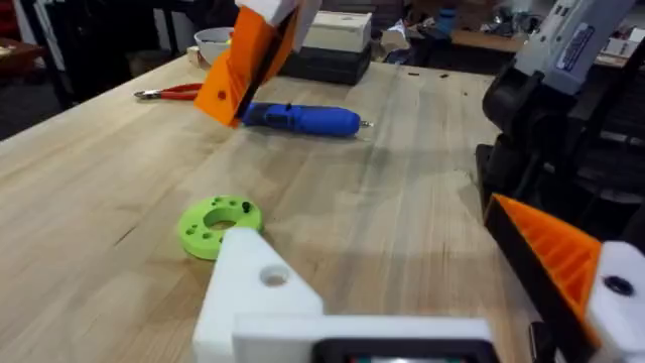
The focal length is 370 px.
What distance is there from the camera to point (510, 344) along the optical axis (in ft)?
1.018

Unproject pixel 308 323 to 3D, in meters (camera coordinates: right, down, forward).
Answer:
(-0.003, 0.039, 0.103)

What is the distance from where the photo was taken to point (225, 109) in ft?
1.032

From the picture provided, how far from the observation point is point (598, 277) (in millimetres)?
141

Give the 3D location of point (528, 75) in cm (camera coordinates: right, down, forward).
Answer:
(22.0, -11.6, 38.6)

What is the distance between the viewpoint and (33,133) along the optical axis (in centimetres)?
57.9

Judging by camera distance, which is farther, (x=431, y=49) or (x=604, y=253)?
(x=431, y=49)

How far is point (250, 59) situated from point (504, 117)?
0.284m

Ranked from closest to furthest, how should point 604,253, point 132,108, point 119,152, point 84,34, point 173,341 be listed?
1. point 604,253
2. point 173,341
3. point 119,152
4. point 132,108
5. point 84,34

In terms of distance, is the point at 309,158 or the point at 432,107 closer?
the point at 309,158

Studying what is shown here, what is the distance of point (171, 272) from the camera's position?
14.11 inches

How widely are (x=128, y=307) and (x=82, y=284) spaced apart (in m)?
0.058

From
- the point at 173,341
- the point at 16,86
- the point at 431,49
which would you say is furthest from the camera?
the point at 16,86

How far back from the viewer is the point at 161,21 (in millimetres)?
2666

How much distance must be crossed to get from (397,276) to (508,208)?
19.9cm

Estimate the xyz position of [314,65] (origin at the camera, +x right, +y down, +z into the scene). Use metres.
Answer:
(-0.010, -0.259, 0.790)

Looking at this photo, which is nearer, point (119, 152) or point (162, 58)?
point (119, 152)

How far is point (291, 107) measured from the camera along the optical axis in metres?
0.595

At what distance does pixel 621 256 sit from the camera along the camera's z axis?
5.88 inches

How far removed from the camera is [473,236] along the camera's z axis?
41.7cm

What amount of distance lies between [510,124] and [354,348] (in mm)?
372

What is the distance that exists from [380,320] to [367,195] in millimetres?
374

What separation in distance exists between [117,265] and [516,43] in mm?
1801
